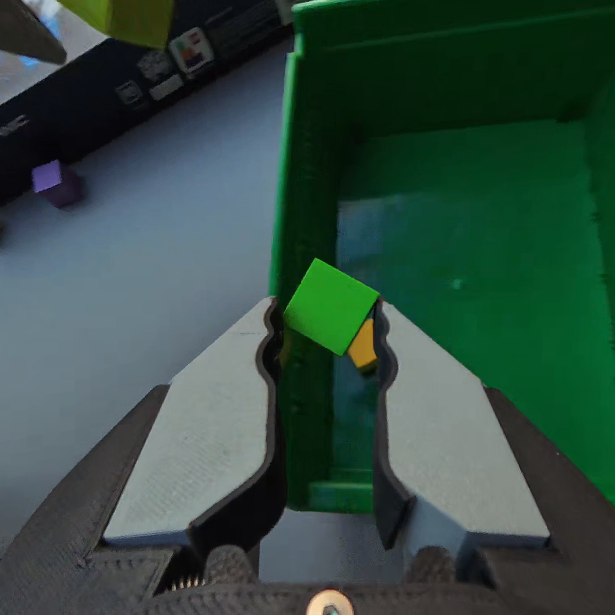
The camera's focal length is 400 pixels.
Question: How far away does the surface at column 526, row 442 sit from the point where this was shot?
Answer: The surface at column 526, row 442 sits about 7.5 centimeters away.

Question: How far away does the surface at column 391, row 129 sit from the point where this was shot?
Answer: The surface at column 391, row 129 sits about 33.0 centimeters away.

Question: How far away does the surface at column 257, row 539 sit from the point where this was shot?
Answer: The surface at column 257, row 539 sits about 7.3 centimeters away.

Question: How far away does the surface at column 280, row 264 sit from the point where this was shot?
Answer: The surface at column 280, row 264 sits about 20.5 centimeters away.

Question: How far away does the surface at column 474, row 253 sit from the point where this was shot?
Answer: The surface at column 474, row 253 sits about 28.7 centimeters away.

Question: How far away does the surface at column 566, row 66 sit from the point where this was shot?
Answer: The surface at column 566, row 66 sits about 27.0 centimeters away.

